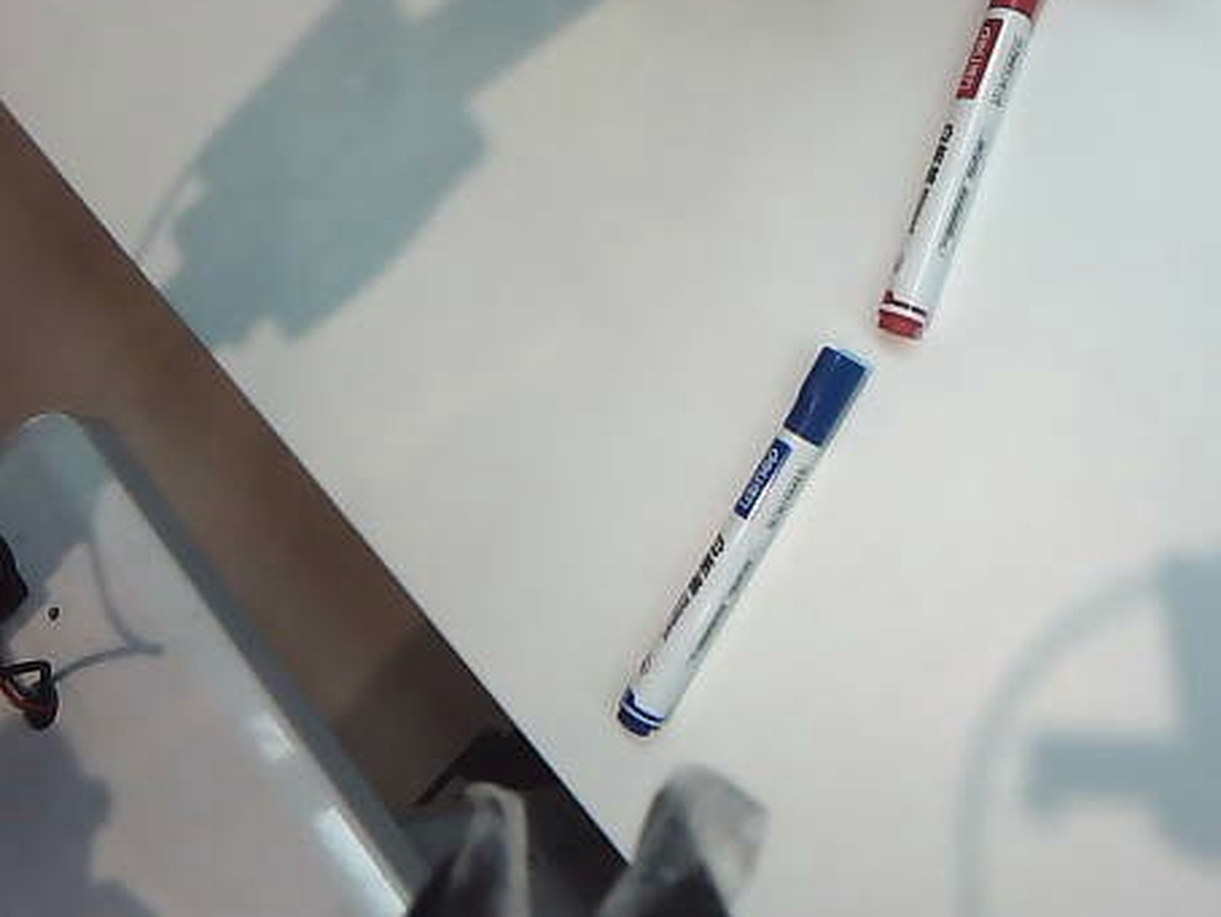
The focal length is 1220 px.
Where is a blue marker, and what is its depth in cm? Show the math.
Pixel: (837, 375)
Edge pixels: (633, 732), (847, 356)
Apparent span = sqrt((847 - 633)^2 + (732 - 356)^2) = 433 px
Actual span ≈ 14.5 cm
Distance = focal length * actual span / apparent span = 1220 * 14.5 / 433 = 40.9 cm
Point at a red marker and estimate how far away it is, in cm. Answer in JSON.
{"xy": [999, 44], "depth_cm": 40.5}
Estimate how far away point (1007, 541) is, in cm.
38.9
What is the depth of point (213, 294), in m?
0.515
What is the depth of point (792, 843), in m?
0.396
